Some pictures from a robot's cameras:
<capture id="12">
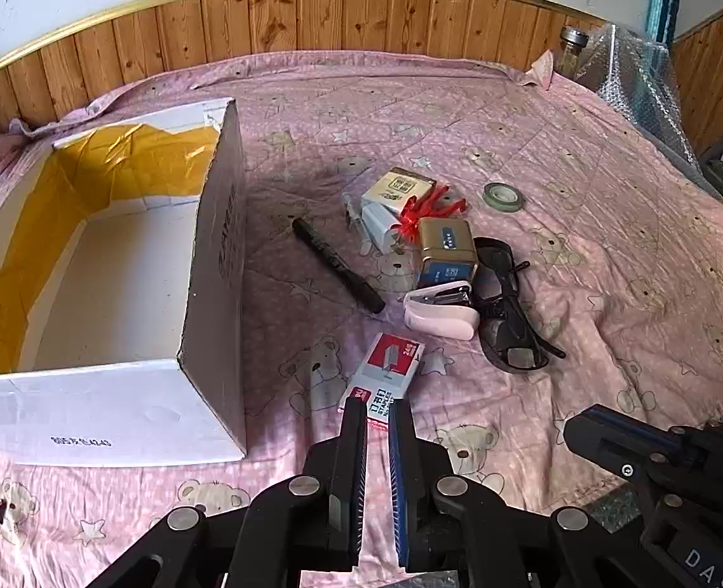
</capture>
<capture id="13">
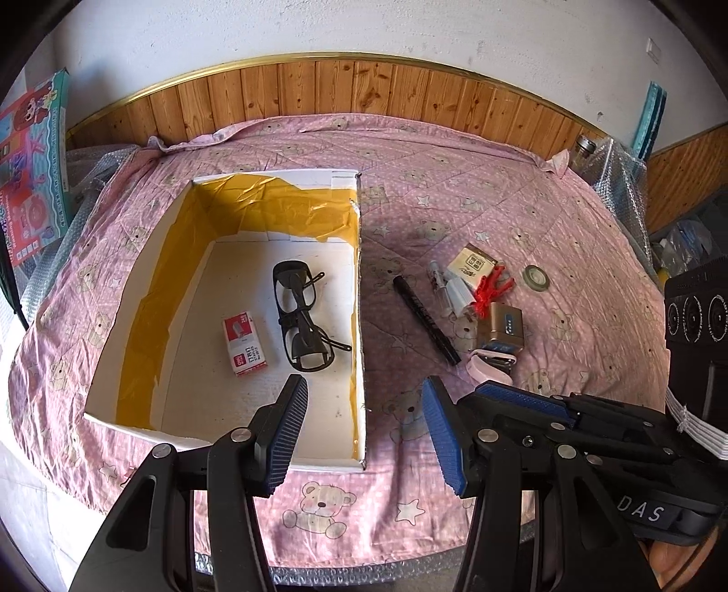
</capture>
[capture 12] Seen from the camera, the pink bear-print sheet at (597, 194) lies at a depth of 47.0 cm.
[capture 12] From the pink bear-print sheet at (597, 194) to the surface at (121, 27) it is 89.1 cm.
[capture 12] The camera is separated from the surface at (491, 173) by 47.9 cm.
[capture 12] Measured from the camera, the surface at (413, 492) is 7.8 cm away.
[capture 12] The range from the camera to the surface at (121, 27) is 52.0 cm.
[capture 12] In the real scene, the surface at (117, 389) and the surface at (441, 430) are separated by 20.2 cm, point to point.
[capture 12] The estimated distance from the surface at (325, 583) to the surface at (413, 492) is 16.4 cm.
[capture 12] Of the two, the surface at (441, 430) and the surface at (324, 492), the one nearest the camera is the surface at (324, 492).
